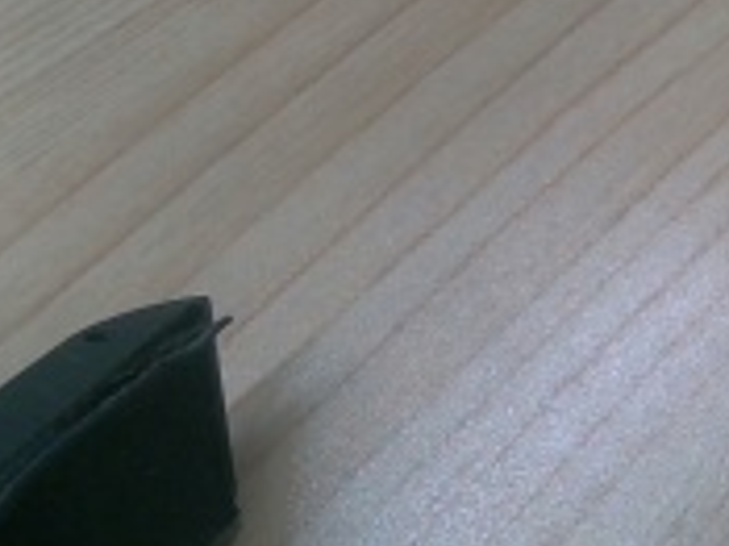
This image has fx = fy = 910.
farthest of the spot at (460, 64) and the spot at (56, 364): spot at (460, 64)
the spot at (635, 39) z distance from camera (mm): 120
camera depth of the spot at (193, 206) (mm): 121
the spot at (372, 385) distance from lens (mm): 105
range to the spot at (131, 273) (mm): 119
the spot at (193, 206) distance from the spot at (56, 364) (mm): 47
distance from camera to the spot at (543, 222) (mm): 110
